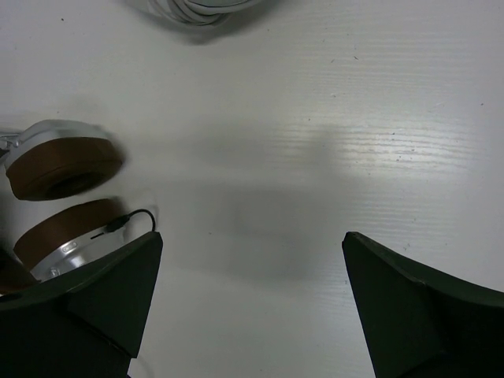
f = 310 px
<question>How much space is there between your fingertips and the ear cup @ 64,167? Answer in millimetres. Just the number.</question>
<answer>165</answer>
